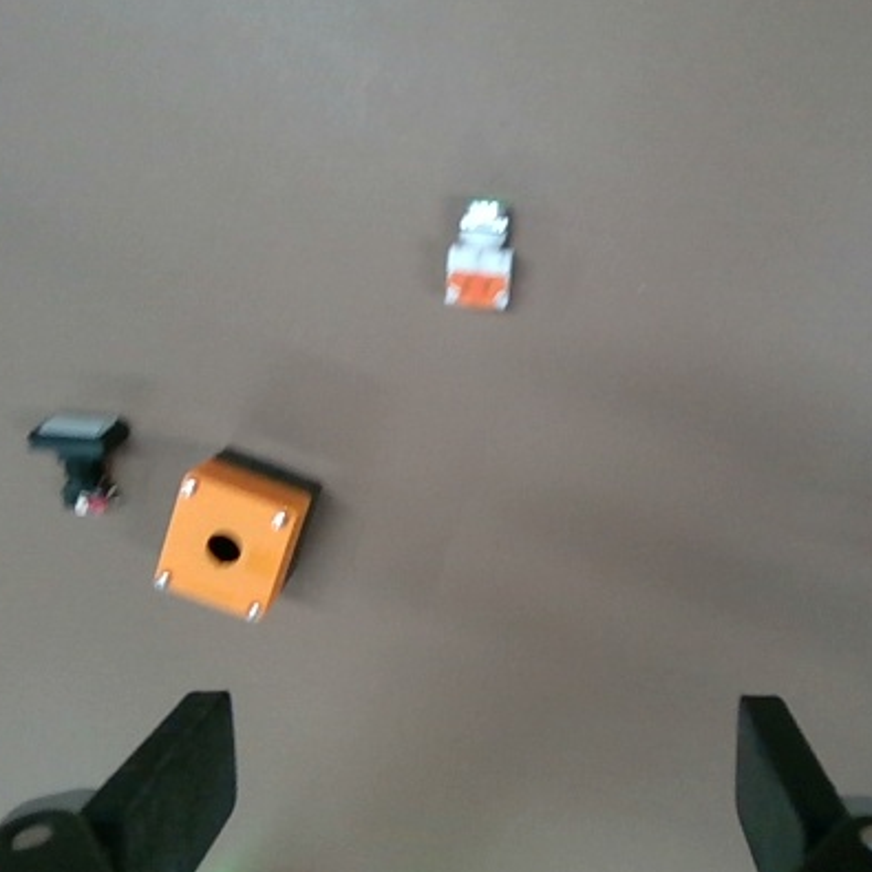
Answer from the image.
**Question:** How distant is the orange block at (239, 508) from the gripper fingertips? In millimetres, please. Roughly is fine. Leave out the unit.
**Answer:** 389

